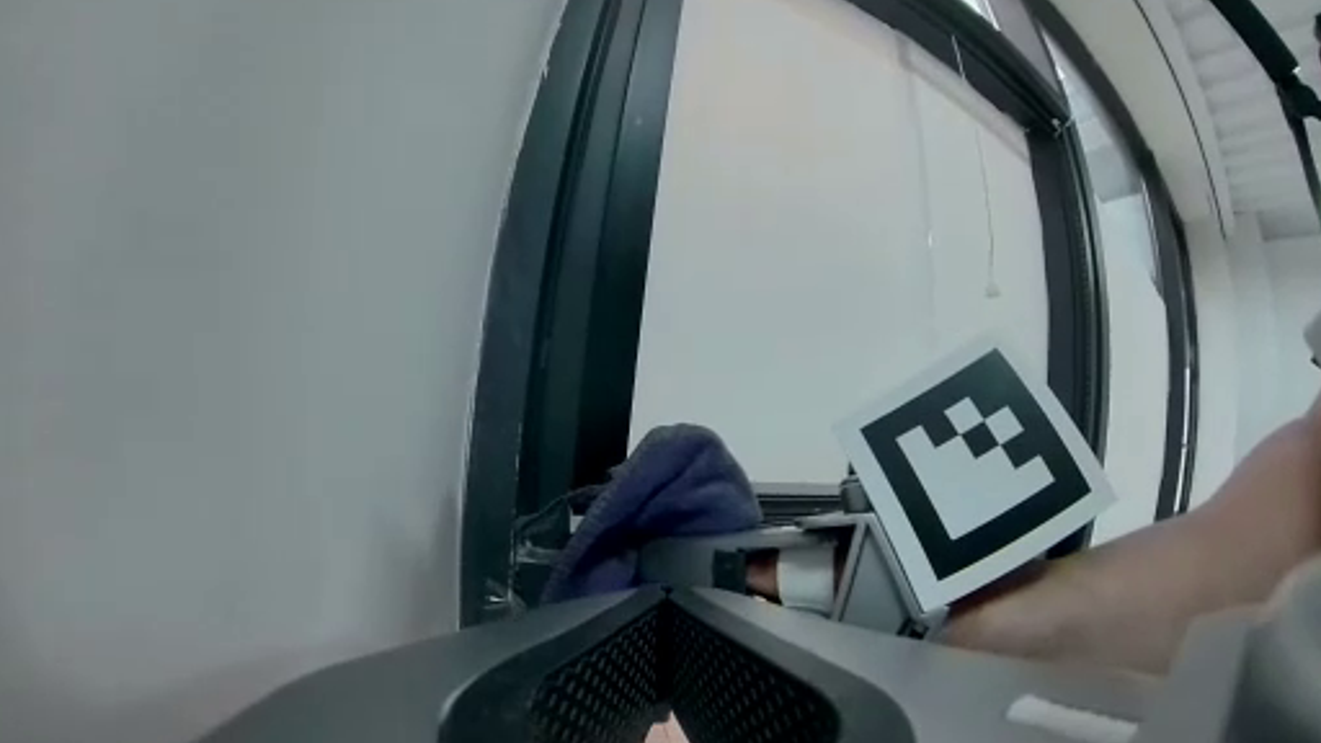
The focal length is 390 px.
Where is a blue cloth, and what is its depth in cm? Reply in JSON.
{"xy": [679, 486], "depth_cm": 17.3}
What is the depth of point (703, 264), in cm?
35.7
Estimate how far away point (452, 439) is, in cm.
20.9
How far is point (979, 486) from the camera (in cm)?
9.5
